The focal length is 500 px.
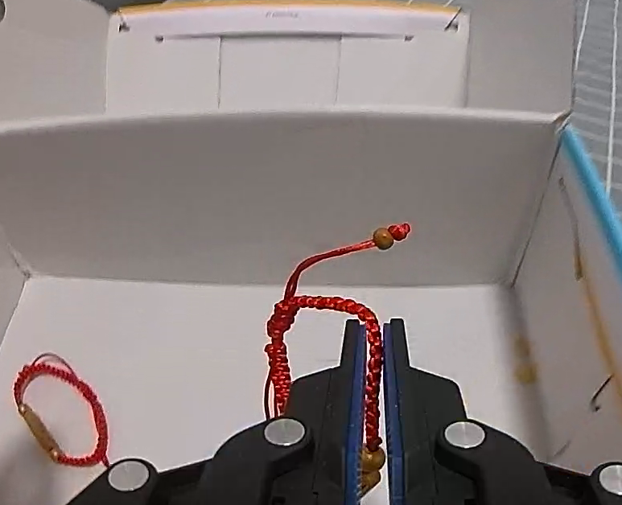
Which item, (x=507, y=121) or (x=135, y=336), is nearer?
(x=507, y=121)

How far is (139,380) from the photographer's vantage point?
25.8 centimetres

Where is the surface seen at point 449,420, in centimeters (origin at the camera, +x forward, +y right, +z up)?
(8.6, 2.5, -3.1)

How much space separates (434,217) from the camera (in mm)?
245

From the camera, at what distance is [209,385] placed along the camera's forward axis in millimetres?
254

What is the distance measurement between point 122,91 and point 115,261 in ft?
0.71

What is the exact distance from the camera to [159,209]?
0.26 m

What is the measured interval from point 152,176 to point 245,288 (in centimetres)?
9.1

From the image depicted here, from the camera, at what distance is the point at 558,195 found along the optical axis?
0.21 meters

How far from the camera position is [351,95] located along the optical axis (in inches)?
16.41

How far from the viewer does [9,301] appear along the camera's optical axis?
0.942 ft

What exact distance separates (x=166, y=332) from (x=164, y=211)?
72 mm

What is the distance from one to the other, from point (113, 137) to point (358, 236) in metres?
0.13

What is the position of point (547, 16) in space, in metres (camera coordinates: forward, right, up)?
(0.217, 0.121, 0.123)

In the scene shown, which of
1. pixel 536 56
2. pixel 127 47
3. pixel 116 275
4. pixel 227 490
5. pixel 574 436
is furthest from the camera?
pixel 127 47

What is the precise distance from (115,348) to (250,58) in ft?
0.91

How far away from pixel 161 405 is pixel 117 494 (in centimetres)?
19.2

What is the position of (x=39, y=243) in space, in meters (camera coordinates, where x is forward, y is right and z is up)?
(0.283, -0.175, 0.003)

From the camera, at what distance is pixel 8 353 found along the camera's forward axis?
271mm

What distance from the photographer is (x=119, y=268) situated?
295 mm

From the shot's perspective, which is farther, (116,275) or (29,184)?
(116,275)

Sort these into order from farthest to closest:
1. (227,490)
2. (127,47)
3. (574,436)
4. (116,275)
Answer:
(127,47), (116,275), (574,436), (227,490)

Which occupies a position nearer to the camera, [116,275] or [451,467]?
[451,467]
